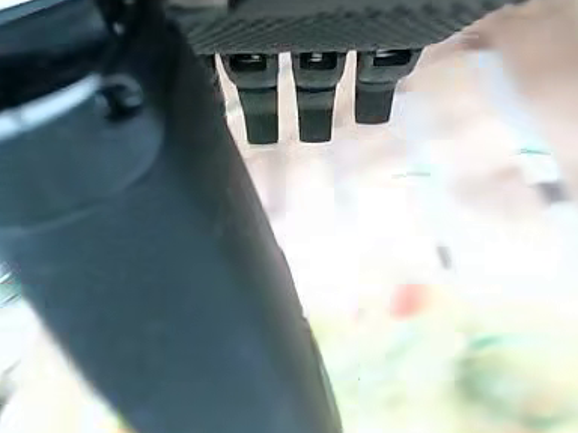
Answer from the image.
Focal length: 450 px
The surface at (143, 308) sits 2.6 in from the camera.
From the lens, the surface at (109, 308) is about 2.5 in away.
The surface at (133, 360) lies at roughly 2.8 in from the camera.
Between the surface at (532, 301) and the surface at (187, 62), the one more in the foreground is the surface at (187, 62).
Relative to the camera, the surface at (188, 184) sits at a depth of 2.3 in.
